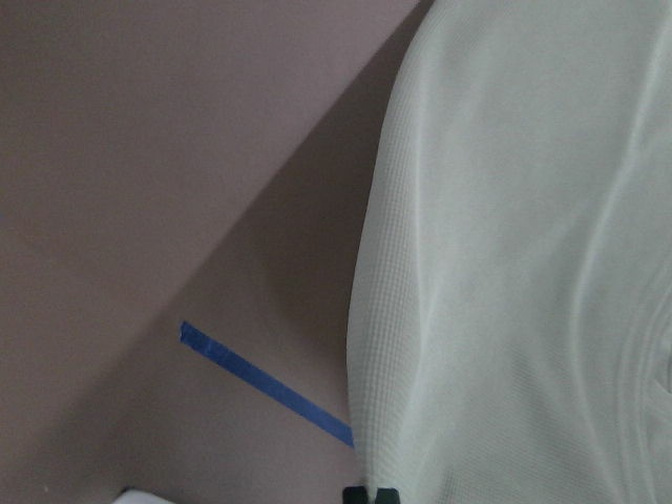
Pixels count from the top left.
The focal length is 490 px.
Of pixel x=41, y=191 and pixel x=312, y=365, the one in front from the camera's view is pixel x=41, y=191.
Pixel x=238, y=257 is at a depth of 0.28m.
Seen from the camera, pixel x=341, y=64 lies at a depth of 0.28m.
Pixel x=303, y=284 lies at roughly 0.29m from the camera.
The depth of pixel x=464, y=63 is 0.28m.
In the real scene, pixel x=303, y=284 and pixel x=41, y=191 are separated by 0.15m, point to point.
In camera coordinates, pixel x=109, y=24 has a depth of 0.24m.
The distance separating pixel x=238, y=257 and pixel x=312, y=365 is roughly 0.08m.
